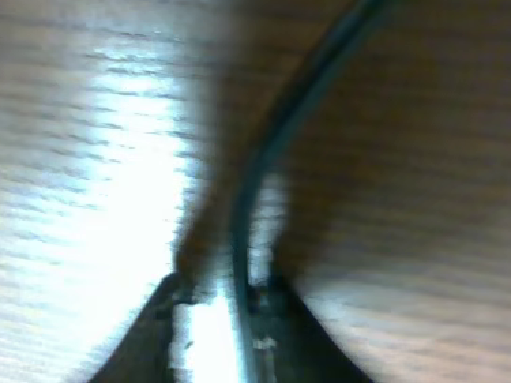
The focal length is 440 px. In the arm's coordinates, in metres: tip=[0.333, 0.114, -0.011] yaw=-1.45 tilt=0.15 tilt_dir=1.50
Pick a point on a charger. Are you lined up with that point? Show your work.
Charger: pixel (327, 66)
Where the gripper would land: (211, 307)
Error right in the picture ~ 0.019 m
Error up in the picture ~ 0.053 m
Picture right, in the arm's axes = (cos(yaw), sin(yaw)) = (cos(-1.45), sin(-1.45)) = (0.121, -0.993)
Picture up, in the arm's axes = (-sin(yaw), cos(yaw)) = (0.993, 0.121)
Move = error right * picture right + error up * picture up = 0.019 * (0.121, -0.993) + 0.053 * (0.993, 0.121) = (0.055, -0.012) m
Target = tip + move = (0.333, 0.114) + (0.055, -0.012) = (0.388, 0.102) m
Length of the move = sqrt(0.055**2 + (-0.012)**2) = 0.056 m
Lined up (within 0.02 m)? 0.056 >= 0.02, so no
